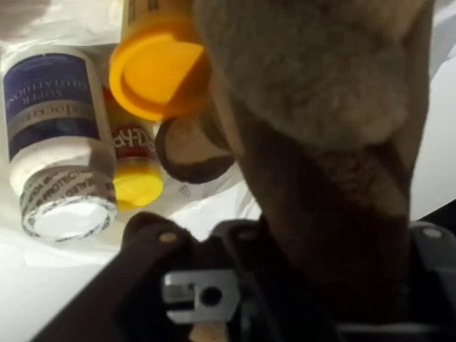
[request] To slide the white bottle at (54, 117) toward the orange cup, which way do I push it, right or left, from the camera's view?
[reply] right
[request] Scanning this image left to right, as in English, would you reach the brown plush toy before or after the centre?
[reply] after
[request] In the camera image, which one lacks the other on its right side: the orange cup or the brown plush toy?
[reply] the brown plush toy
